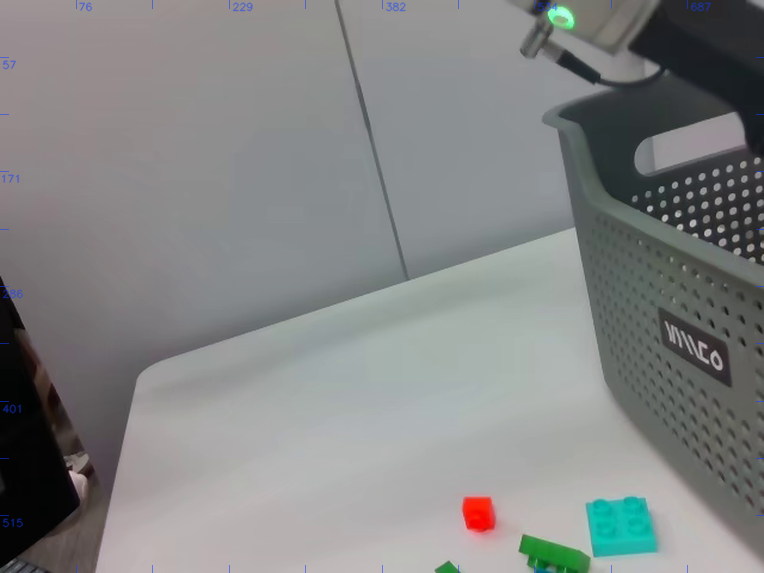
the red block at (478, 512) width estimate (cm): 1.7
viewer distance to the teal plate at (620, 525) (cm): 37.7
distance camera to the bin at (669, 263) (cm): 33.8
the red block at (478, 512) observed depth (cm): 40.7
